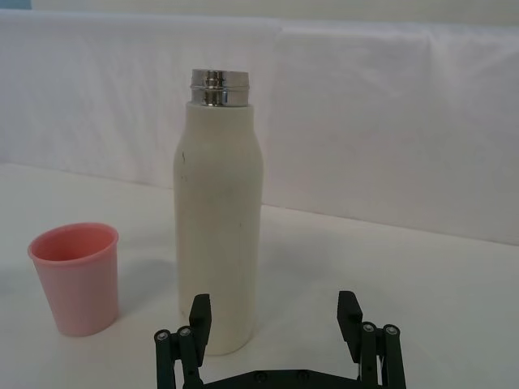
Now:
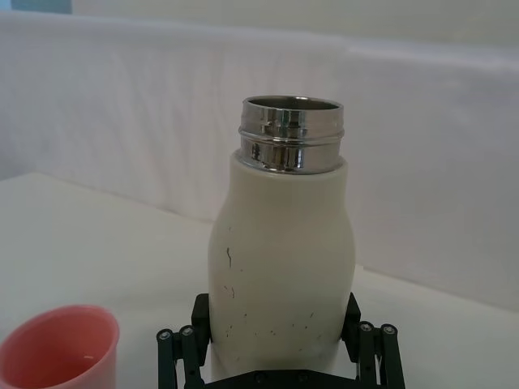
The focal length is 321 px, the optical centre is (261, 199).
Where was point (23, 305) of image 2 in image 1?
[25, 254]
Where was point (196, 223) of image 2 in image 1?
[169, 191]
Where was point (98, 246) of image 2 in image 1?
[83, 212]
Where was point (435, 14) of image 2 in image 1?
[349, 0]
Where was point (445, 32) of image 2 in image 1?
[357, 14]
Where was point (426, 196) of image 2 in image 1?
[356, 146]
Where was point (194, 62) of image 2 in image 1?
[156, 48]
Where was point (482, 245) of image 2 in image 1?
[401, 181]
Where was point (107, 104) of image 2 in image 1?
[79, 90]
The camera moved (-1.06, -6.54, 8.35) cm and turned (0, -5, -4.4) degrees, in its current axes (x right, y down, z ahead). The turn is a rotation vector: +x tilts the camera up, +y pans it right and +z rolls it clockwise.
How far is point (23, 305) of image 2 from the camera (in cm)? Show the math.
Match in image 1: (25, 254)
Lens distortion: small
With the camera's turn undone = (25, 254) rotated by (0, 5, 4.4) degrees = (62, 235)
Shift in y = 235 - 305 = -70 px
Pixels from centre = 235 - 199 = 36 px
Depth = (focal length * move down - pixels from centre * move ahead) / shift = (321 * (-6.54) - 36 * 8.35) / (-70) = (-2099.34 - 300.6) / (-70) = -2399.94 / (-70) = 34.3 cm
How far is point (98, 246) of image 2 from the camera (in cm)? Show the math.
Match in image 1: (83, 212)
Lens distortion: small
With the camera's turn undone = (83, 212) rotated by (0, 5, 4.4) degrees = (118, 199)
Shift in y = 199 - 246 = -47 px
Pixels from centre = 199 - 199 = 0 px
Depth = (focal length * move down - pixels from centre * move ahead) / shift = (321 * (-6.54) - 0 * 8.35) / (-47) = (-2099.34 - 0) / (-47) = -2099.34 / (-47) = 44.7 cm
